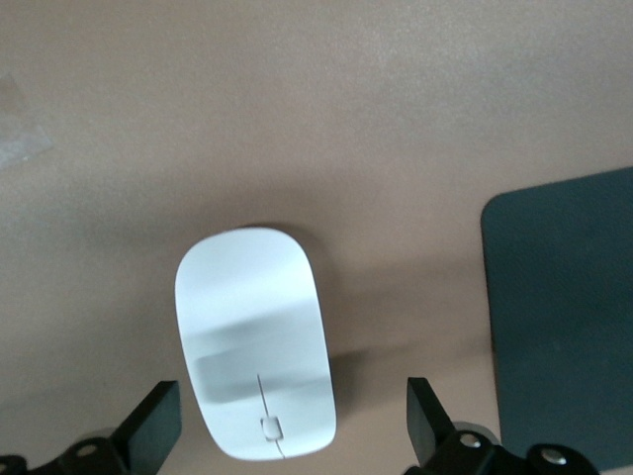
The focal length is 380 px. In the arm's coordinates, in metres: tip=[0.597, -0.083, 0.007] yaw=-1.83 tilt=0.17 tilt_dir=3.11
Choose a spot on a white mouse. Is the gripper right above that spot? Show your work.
White mouse: pixel (257, 341)
Where the gripper would land: (295, 386)
Gap right in the image ≈ -0.014 m
Gap up in the image ≈ 0.023 m
Image right, in the arm's axes = (cos(yaw), sin(yaw)) = (cos(-1.83), sin(-1.83)) = (-0.256, -0.967)
Image up, in the arm's axes = (-sin(yaw), cos(yaw)) = (0.967, -0.256)
Move = gap right × image right + gap up × image up = -0.014 × (-0.256, -0.967) + 0.023 × (0.967, -0.256) = (0.026, 0.008) m
Target = tip + move = (0.597, -0.083) + (0.026, 0.008) = (0.623, -0.075) m
Length of the move = √(0.026² + 0.008²) = 0.027 m
Lined up (within 0.02 m)? 0.027 ≥ 0.02, so no
